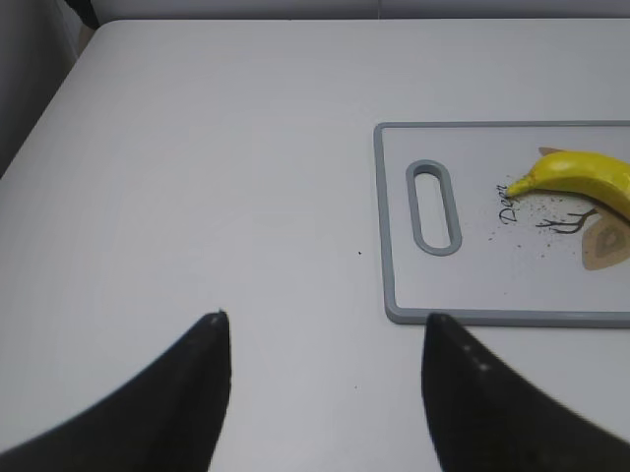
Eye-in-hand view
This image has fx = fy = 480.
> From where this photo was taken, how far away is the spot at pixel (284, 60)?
Around 59.4 centimeters.
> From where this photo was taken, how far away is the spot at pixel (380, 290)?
Around 38.6 centimeters.
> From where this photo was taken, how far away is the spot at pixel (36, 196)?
Around 46.0 centimeters.
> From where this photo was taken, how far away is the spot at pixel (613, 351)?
Around 35.0 centimeters.
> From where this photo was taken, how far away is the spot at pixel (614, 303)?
Around 36.9 centimeters.
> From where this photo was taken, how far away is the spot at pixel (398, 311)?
Around 36.7 centimeters.
